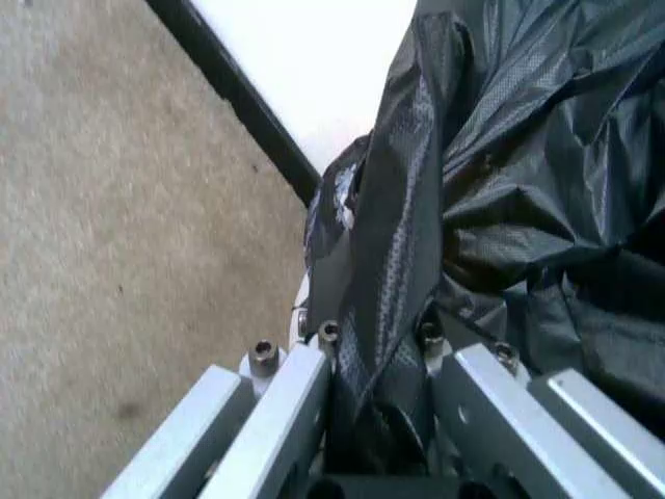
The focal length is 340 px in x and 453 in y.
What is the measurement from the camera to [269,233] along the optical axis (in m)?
0.48

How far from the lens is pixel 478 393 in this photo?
0.07m

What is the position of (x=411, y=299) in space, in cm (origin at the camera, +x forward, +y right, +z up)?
(8.9, 2.1, -0.9)

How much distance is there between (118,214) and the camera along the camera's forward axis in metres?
0.36

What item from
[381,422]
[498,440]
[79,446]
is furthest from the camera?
[79,446]

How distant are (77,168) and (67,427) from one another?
0.19 metres

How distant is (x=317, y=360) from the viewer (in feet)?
0.28

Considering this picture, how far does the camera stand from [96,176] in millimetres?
361

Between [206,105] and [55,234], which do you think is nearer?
[55,234]

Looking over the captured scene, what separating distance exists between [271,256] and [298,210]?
8.1 centimetres

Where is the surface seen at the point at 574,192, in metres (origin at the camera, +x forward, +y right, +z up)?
(0.141, 0.102, 0.019)

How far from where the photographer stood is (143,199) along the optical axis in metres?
0.39

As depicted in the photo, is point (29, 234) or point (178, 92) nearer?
point (29, 234)

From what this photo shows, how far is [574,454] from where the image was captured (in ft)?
0.20

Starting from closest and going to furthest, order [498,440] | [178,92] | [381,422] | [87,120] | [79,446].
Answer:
[498,440]
[381,422]
[79,446]
[87,120]
[178,92]

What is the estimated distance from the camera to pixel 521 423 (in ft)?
0.22

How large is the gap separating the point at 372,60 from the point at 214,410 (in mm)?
365

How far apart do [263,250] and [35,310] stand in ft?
0.80

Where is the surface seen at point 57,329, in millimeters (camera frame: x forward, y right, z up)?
(309, -254, -53)

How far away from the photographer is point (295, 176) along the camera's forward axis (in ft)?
1.68

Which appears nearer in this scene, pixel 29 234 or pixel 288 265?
pixel 29 234

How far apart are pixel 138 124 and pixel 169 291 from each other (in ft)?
0.52

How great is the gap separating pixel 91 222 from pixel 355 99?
310mm
